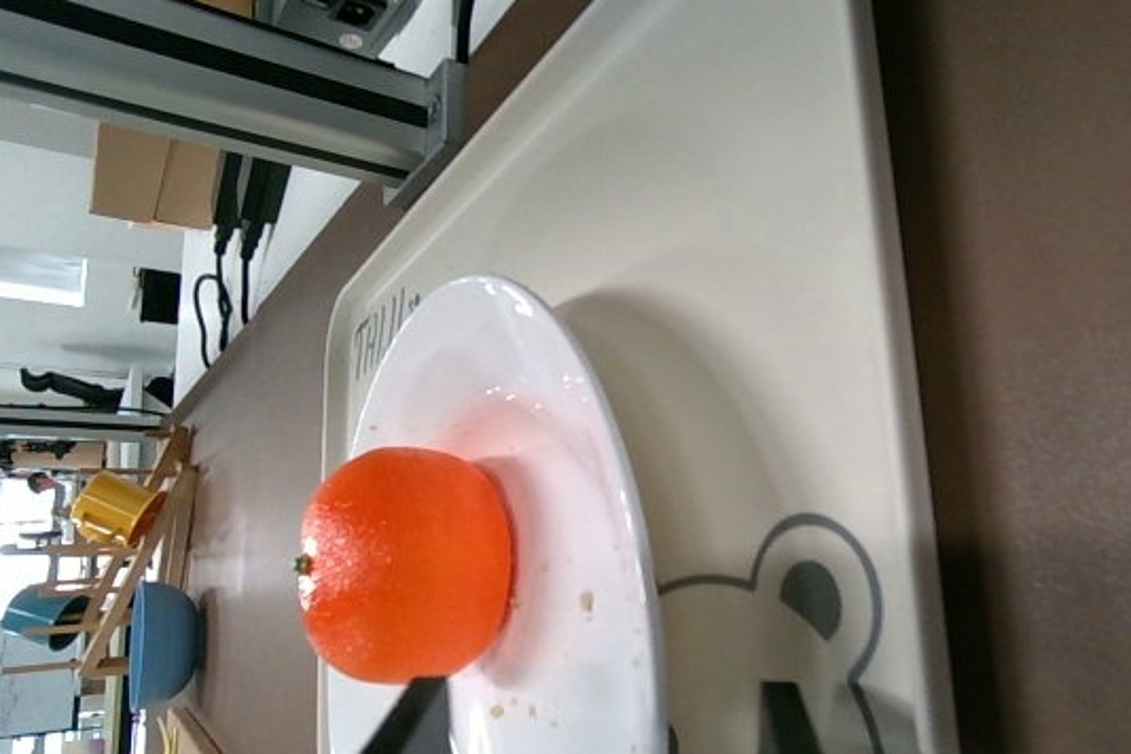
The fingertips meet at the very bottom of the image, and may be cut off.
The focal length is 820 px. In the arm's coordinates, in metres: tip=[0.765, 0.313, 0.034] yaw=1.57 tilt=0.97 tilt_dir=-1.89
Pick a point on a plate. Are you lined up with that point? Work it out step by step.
Plate: at (575, 443)
Where the gripper would land if lowered straight down: (636, 716)
Error right in the image ≈ -0.054 m
Error up in the image ≈ 0.064 m
Image right, in the arm's axes = (cos(yaw), sin(yaw)) = (cos(1.57), sin(1.57)) = (0.001, 1.000)
Image up, in the arm's axes = (-sin(yaw), cos(yaw)) = (-1.000, 0.001)
Move = error right · image right + error up · image up = -0.054 · (0.001, 1.000) + 0.064 · (-1.000, 0.001) = (-0.064, -0.054) m
New position = tip + move = (0.765, 0.313) + (-0.064, -0.054) = (0.701, 0.259) m
Length of the move = √((-0.064)² + (-0.054)²) = 0.084 m
Lined up (within 0.02 m)? 0.084 ≥ 0.02, so no
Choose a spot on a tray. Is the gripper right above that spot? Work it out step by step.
Tray: at (721, 189)
Where the gripper would land if lowered straight down: (636, 716)
Error right in the image ≈ 0.003 m
Error up in the image ≈ 0.120 m
Image right, in the arm's axes = (cos(yaw), sin(yaw)) = (cos(1.57), sin(1.57)) = (0.001, 1.000)
Image up, in the arm's axes = (-sin(yaw), cos(yaw)) = (-1.000, 0.001)
Move = error right · image right + error up · image up = 0.003 · (0.001, 1.000) + 0.120 · (-1.000, 0.001) = (-0.120, 0.003) m
New position = tip + move = (0.765, 0.313) + (-0.120, 0.003) = (0.645, 0.316) m
Length of the move = √((-0.120)² + 0.003²) = 0.120 m
Lined up (within 0.02 m)? 0.120 ≥ 0.02, so no
